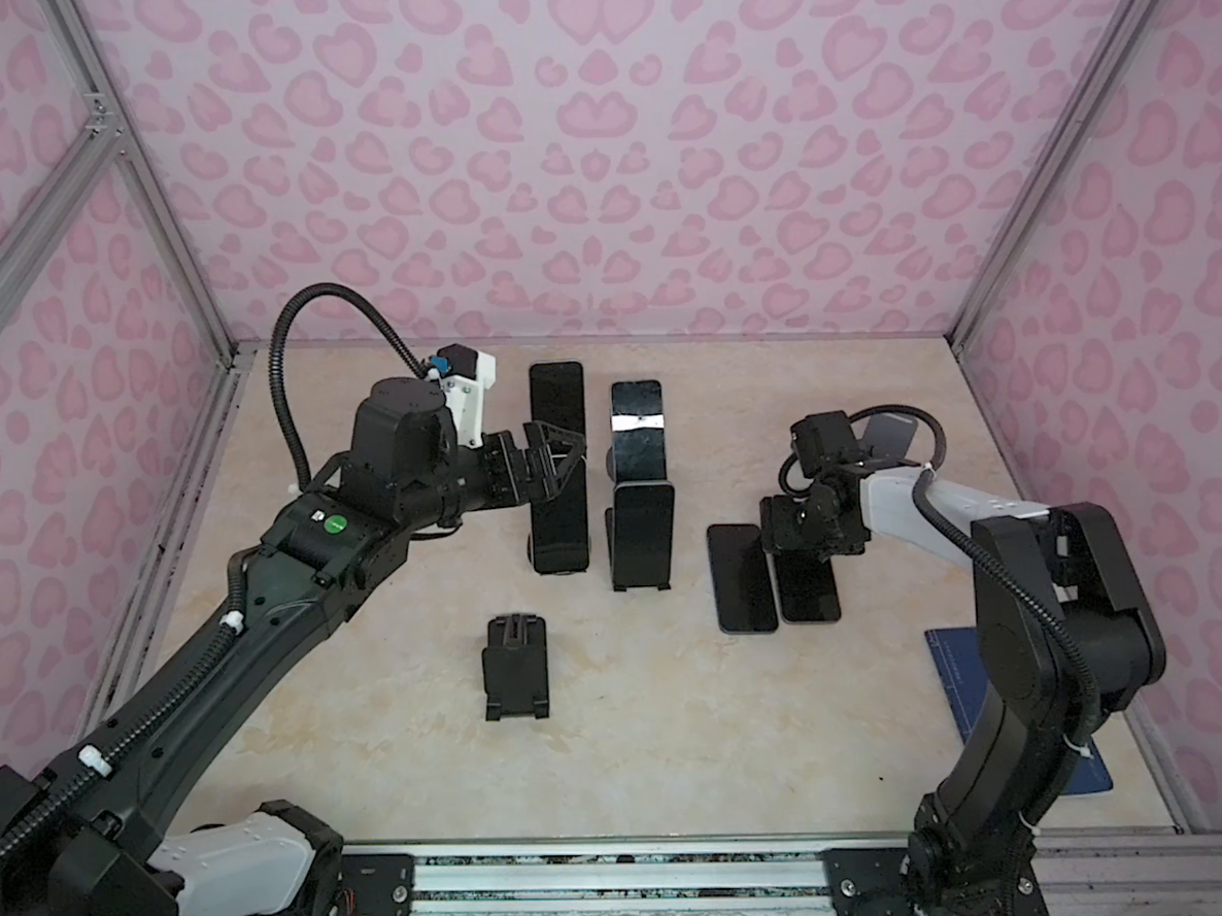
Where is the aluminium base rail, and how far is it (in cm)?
(719, 913), 74.0 cm
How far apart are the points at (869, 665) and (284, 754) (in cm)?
66.8
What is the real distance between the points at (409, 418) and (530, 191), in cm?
59.3
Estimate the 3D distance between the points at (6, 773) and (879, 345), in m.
1.200
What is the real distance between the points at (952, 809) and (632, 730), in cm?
32.4
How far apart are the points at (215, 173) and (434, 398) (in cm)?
64.8
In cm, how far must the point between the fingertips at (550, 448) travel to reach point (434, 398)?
19.3
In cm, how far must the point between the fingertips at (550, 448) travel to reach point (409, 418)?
21.7
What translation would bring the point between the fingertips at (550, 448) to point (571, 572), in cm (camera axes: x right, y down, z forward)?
2.5, 16.2, 20.1
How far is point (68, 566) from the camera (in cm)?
89.2
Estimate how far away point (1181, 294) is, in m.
0.858
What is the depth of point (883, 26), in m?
0.904
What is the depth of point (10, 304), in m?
0.743
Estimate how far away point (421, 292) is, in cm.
118.4
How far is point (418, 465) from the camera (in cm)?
57.9
